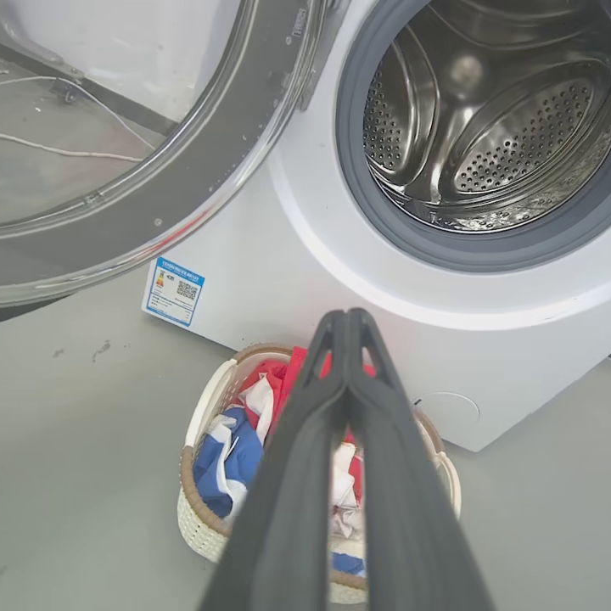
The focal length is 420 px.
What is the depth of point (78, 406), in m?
0.520
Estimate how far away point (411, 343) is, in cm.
58.8
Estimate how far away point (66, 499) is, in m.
0.450
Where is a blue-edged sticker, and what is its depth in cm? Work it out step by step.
Pixel: (174, 283)
Endpoints: (150, 283), (197, 300)
Apparent size = √((197 − 150)² + (300 − 283)²) = 50 px
Real size ≈ 7.1 cm
Depth = focal length × real size / apparent size = 420 × 7.1 / 50 = 59.6 cm
